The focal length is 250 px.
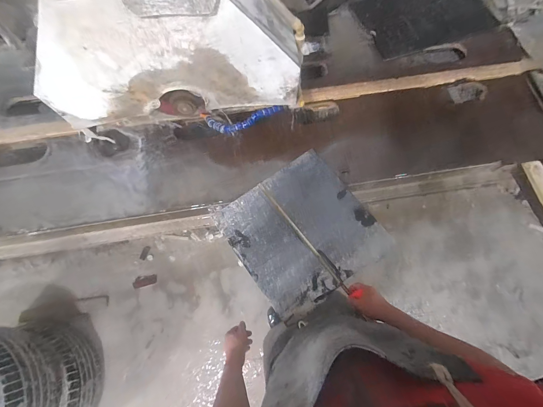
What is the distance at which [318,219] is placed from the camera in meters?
0.81

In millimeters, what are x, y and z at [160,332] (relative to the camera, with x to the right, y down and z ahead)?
(-623, 726, 1412)

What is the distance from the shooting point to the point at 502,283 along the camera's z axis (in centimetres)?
144.6

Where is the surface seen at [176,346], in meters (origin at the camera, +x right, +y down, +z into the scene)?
(-0.530, 0.798, 1.405)

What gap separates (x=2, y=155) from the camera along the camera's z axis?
0.95m

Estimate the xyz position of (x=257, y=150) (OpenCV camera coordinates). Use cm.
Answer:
(-5.0, -18.6, 88.8)

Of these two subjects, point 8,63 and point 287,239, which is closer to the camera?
point 287,239

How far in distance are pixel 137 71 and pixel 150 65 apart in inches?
1.54

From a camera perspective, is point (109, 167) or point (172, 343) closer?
point (109, 167)

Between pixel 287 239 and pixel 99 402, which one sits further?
pixel 99 402

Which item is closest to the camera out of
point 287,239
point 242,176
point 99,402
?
point 287,239

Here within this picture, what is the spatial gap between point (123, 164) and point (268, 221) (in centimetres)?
54.1

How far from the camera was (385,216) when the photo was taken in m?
1.48

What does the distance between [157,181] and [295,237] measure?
1.666ft

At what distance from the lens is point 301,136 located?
914 mm

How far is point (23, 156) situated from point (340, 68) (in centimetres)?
131.5

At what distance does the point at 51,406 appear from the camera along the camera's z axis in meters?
1.04

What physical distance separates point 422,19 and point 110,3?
1.21 metres

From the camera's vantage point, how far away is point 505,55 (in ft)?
3.43

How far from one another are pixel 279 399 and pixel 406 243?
140.3cm

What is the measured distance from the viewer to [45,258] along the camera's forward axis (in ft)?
4.79

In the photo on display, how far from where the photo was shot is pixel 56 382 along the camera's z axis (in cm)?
108.1

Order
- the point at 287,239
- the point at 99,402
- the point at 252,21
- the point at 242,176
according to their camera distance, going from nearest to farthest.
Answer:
the point at 252,21 < the point at 287,239 < the point at 242,176 < the point at 99,402
